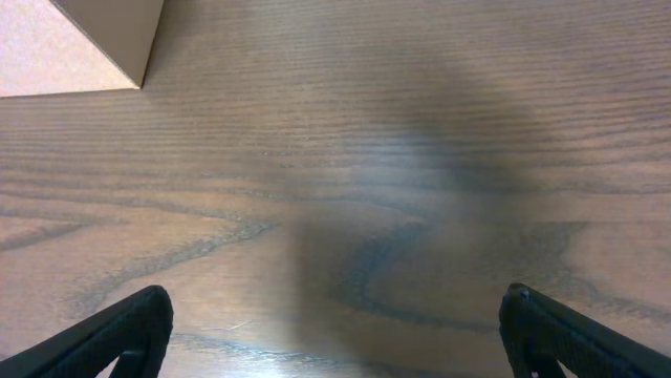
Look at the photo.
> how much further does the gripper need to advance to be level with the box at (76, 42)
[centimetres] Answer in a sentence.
The fingertips would come level with the box at (76, 42) after a forward move of 14 centimetres.
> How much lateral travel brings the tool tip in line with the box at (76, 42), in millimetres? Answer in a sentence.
Taken left-right from the claw, the box at (76, 42) is located 149 millimetres left.
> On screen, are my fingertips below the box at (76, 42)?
Yes.
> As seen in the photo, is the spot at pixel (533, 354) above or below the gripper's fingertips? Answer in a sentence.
In the photo, the spot at pixel (533, 354) is below the gripper's fingertips.
